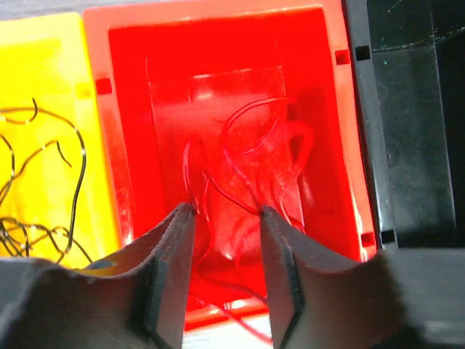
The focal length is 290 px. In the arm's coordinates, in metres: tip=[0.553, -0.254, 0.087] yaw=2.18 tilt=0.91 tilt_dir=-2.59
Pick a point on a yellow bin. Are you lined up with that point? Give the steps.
Yellow bin: pixel (44, 58)
Spot straight below the gripper: (221, 204)
Error right in the picture ≈ -0.087 m
Error up in the picture ≈ 0.074 m
Picture right, in the arm's axes = (cos(yaw), sin(yaw)) = (cos(2.18), sin(2.18)) = (-0.572, 0.820)
Picture up, in the arm's axes = (-sin(yaw), cos(yaw)) = (-0.820, -0.572)
Move = error right · picture right + error up · picture up = -0.087 · (-0.572, 0.820) + 0.074 · (-0.820, -0.572) = (-0.011, -0.114) m
Goal = tip + move = (0.553, -0.254) + (-0.011, -0.114) = (0.542, -0.368) m
Length of the move = √((-0.011)² + (-0.114)²) = 0.115 m
Lined up (within 0.02 m)? 0.115 ≥ 0.02, so no
